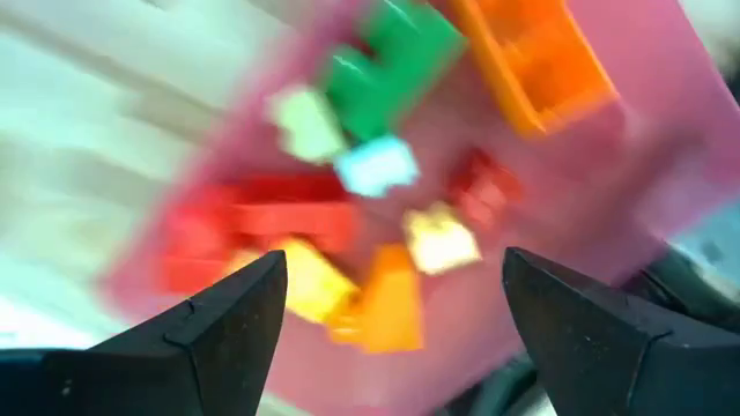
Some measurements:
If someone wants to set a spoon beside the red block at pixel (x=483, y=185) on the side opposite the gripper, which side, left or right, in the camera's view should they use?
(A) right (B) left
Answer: (A)
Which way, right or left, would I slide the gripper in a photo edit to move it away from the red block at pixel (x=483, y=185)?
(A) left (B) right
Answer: (A)
